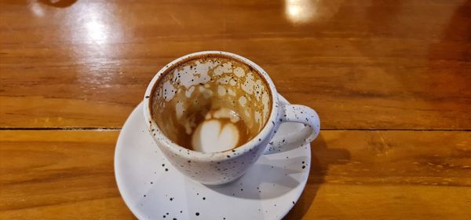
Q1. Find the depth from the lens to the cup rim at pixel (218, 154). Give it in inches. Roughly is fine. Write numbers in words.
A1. twelve inches

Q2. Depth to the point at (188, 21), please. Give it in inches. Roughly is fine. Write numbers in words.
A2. twenty inches

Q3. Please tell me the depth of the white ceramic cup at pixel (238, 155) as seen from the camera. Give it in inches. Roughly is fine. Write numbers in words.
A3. twelve inches

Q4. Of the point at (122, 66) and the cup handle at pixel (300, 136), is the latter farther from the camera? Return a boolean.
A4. false

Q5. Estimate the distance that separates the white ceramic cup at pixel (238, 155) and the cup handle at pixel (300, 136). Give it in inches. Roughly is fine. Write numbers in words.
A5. two inches

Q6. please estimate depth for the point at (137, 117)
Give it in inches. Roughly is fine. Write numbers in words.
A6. sixteen inches

